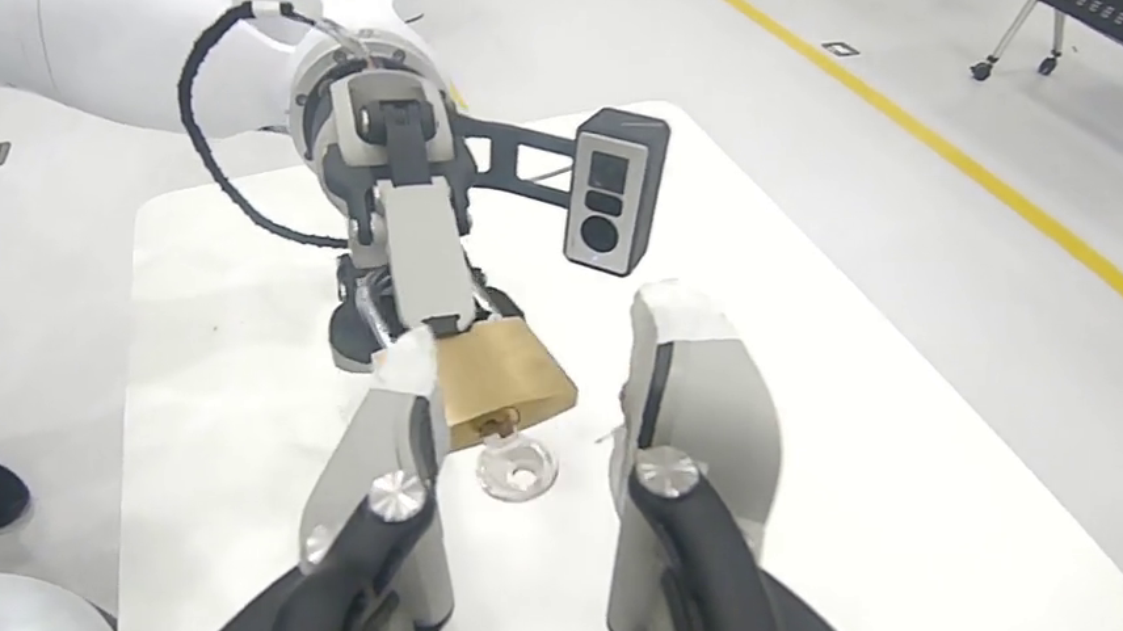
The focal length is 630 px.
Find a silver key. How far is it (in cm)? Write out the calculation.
Location: (516, 461)
Edges: (475, 467), (558, 467)
Size in the image = 558 - 475 = 83 px
Actual size ≈ 5.6 cm
Depth = focal length · actual size / size in the image = 630 · 5.6 / 83 = 42.5 cm
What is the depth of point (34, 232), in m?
1.703
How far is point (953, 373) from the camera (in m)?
1.452
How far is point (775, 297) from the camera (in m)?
0.538
